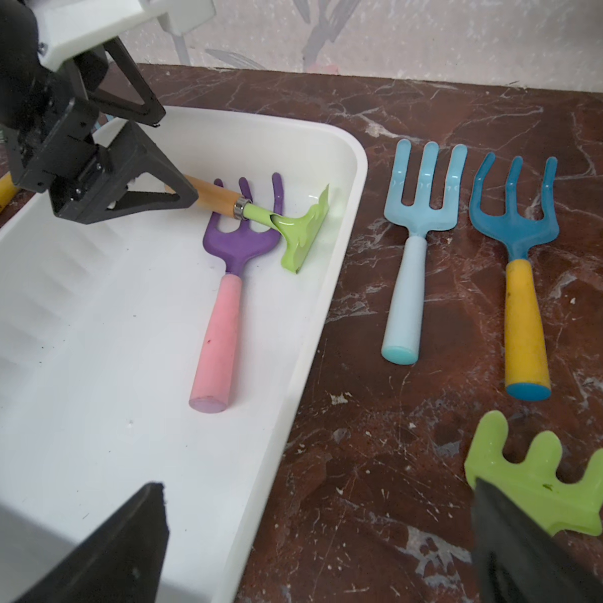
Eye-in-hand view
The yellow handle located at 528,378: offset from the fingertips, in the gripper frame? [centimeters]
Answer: right by 13.4; down by 4.7; forward by 11.1
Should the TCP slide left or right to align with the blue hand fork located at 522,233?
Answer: right
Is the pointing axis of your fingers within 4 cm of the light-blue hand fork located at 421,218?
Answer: Nope.
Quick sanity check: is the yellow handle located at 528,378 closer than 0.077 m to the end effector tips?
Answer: Nope.
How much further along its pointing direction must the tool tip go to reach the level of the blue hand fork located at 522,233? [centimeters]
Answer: 22.1
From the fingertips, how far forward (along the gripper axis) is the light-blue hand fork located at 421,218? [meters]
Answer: 0.242
